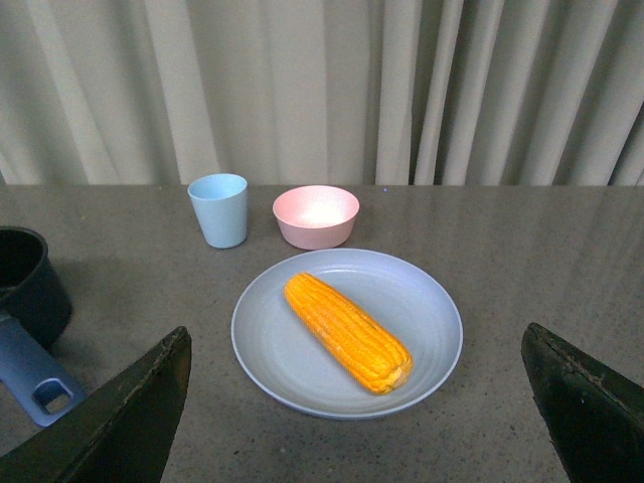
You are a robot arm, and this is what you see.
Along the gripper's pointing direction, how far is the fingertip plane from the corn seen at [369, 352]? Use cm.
17.0 centimetres
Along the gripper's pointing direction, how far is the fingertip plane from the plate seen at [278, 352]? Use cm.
20.7 centimetres
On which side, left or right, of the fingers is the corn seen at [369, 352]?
right
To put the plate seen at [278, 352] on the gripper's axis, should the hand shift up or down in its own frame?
down
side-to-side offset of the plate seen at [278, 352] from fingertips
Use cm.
left 5.1 centimetres
